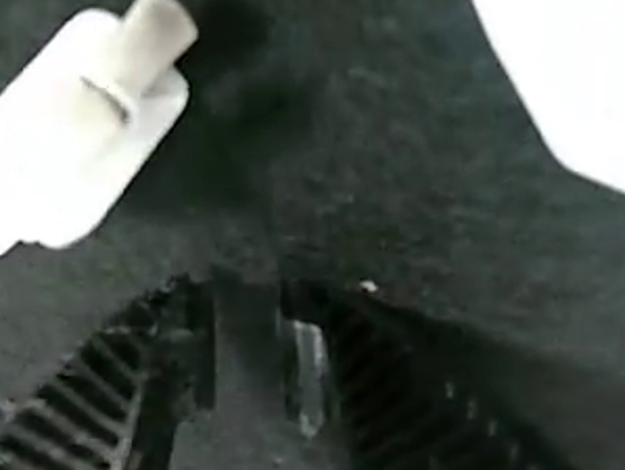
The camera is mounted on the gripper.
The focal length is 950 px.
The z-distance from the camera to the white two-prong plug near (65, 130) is 9.3 centimeters.
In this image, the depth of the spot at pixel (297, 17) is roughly 9.1 centimeters.
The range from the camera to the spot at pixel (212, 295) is 12.3 centimeters.
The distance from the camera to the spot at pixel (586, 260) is 9.5 centimeters.
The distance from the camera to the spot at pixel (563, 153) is 8.7 centimeters.
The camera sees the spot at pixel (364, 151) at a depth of 9.8 centimeters.
